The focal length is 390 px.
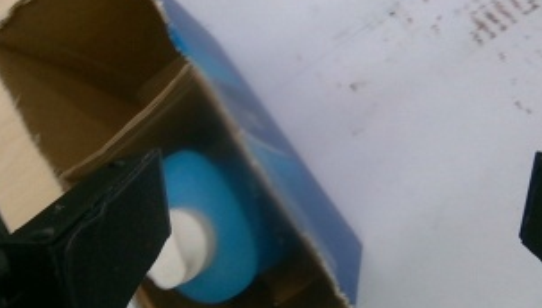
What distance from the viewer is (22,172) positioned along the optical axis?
44.2 centimetres

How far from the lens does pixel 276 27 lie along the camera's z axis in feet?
1.20

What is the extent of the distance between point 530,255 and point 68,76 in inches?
15.64

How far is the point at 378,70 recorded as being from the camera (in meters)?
0.34

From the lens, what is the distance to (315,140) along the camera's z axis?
356mm

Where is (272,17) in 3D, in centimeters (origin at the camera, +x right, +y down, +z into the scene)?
(0.2, -13.2, 36.8)

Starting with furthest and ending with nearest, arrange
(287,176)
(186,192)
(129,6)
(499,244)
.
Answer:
(499,244) → (129,6) → (287,176) → (186,192)

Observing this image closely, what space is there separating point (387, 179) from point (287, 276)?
0.12 m

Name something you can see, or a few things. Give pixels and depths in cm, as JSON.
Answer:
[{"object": "blue bottle", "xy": [211, 226], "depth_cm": 18.4}]

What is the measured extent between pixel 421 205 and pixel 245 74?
0.20m

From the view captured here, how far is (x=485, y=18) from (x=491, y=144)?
0.11 m

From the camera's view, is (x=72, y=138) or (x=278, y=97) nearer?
(x=72, y=138)

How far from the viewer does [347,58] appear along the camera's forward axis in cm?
35.1

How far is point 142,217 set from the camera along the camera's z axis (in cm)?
8.7

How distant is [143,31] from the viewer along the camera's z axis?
32.0 centimetres

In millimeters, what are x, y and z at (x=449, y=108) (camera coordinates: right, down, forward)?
(159, -40, 330)

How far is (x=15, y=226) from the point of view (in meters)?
0.44

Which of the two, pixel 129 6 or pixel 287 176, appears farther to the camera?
pixel 129 6
